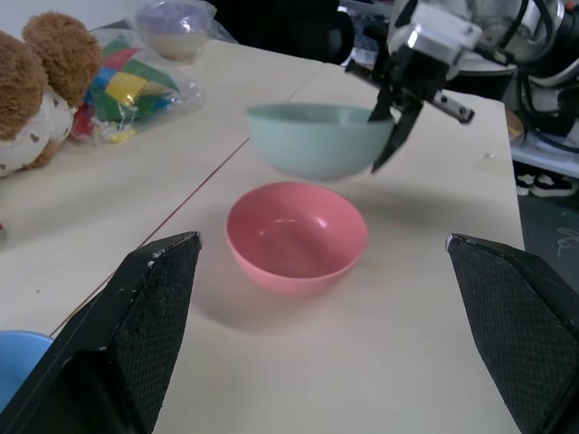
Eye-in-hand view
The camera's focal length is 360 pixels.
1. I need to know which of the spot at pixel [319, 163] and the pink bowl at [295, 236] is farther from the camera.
The pink bowl at [295, 236], it's more distant.
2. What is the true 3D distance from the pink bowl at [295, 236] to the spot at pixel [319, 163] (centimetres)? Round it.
The distance is about 10 cm.
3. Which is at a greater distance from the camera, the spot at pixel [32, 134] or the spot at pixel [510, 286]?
The spot at pixel [32, 134], I'd say.
